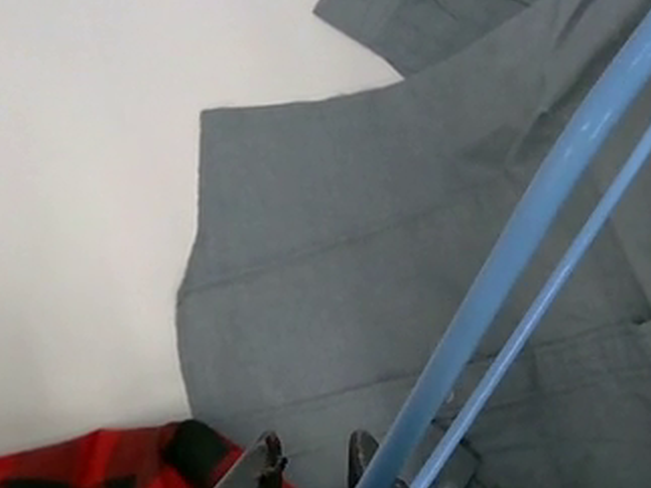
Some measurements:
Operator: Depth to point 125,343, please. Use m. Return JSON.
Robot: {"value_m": 0.486}
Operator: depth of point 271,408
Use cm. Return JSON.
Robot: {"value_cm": 46.7}
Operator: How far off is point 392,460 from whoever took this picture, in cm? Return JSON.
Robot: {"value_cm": 11.3}
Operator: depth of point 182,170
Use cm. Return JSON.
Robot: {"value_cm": 52.7}
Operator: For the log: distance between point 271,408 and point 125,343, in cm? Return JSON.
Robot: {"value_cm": 10.0}
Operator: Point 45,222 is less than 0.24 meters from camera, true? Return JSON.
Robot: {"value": false}
